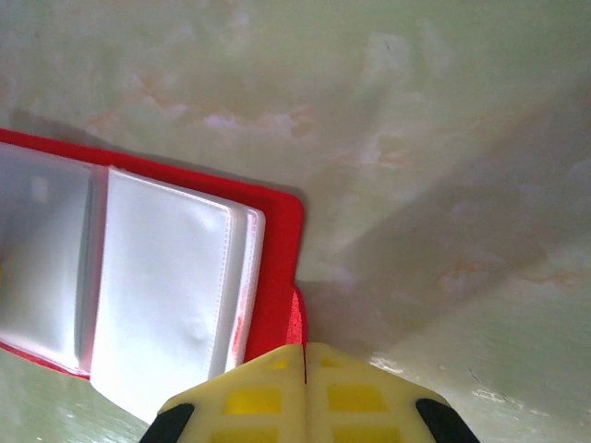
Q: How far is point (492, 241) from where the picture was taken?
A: 9.5 cm
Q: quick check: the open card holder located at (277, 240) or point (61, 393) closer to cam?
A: The open card holder located at (277, 240)
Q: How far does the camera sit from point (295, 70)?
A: 11.3 cm
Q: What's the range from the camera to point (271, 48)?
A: 11.6 cm
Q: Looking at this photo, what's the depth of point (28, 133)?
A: 17.1 cm
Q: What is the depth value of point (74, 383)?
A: 17.8 cm
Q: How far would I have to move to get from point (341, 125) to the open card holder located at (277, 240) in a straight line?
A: 4.2 cm
